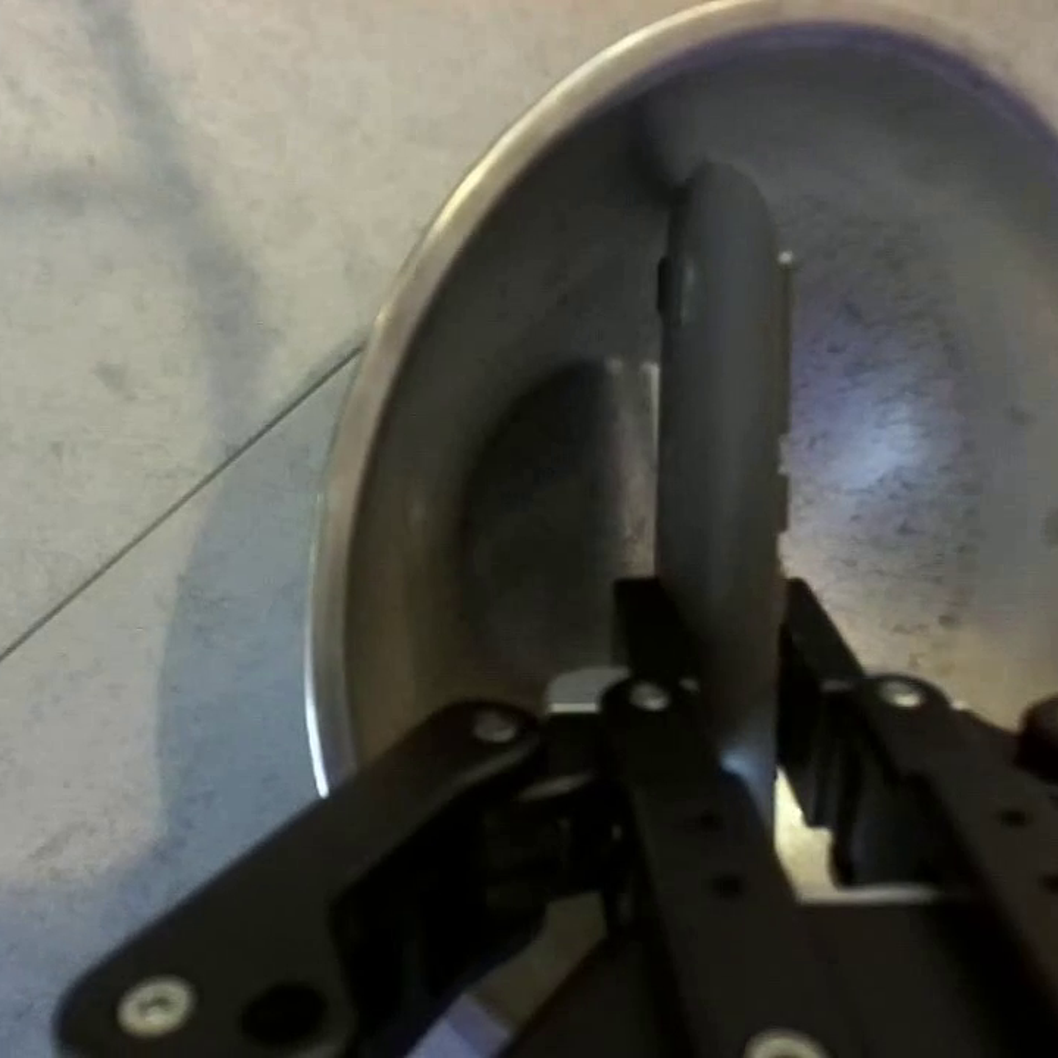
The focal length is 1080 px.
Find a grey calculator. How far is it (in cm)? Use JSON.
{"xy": [726, 398], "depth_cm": 15.0}
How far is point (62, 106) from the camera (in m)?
0.190
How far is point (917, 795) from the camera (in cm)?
10.5
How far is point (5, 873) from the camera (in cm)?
20.7
